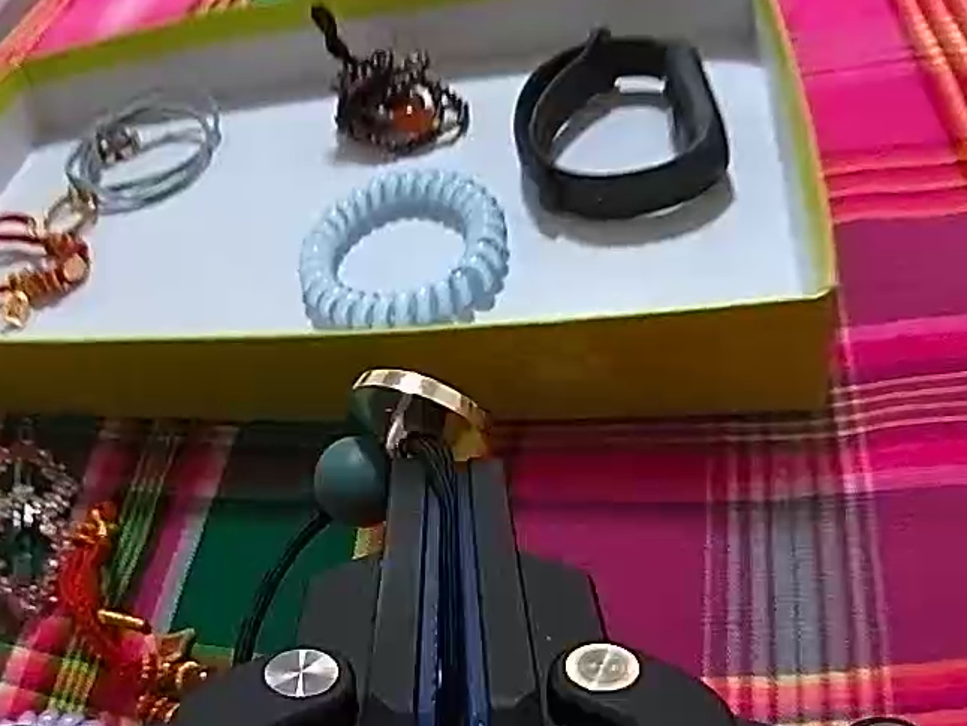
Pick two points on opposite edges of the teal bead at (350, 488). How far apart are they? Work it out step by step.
Physical size ≈ 1.2 cm
Opposite edges: (347, 523), (356, 434)
Apparent size = √((356 − 347)² + (523 − 434)²) = 89 px
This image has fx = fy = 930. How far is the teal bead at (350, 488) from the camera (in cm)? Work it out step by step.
Distance from the camera = focal length × physical size / apparent size = 930 × 1.2 / 89 = 12.5 cm
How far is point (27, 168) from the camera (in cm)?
32.9
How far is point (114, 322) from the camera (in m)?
0.24
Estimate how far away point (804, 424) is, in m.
0.17
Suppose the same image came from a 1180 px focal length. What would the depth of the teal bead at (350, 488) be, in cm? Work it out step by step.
Distance from the camera = focal length × physical size / apparent size = 1180 × 1.2 / 89 = 15.9 cm
